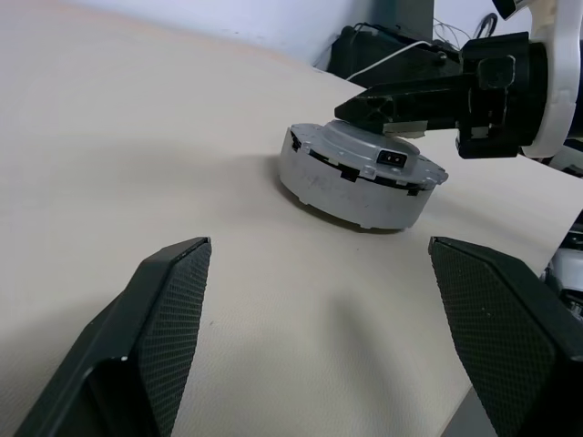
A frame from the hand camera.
Input: length the motor housing please
Give it in m.
Output: It's about 0.091 meters long.
Input: I'm curious how wide the motor housing is. Give it in m.
Output: The motor housing: about 0.051 meters.
Input: the depth at the motor housing? Give it in m.
Output: Roughly 0.194 meters.
